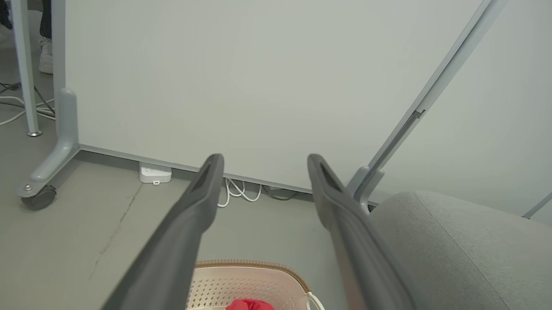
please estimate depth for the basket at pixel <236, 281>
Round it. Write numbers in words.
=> Forty-eight centimetres
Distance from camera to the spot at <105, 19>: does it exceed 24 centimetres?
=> Yes
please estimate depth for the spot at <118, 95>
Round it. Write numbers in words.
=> Fifty-seven centimetres
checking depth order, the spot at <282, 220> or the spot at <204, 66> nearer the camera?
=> The spot at <204, 66>
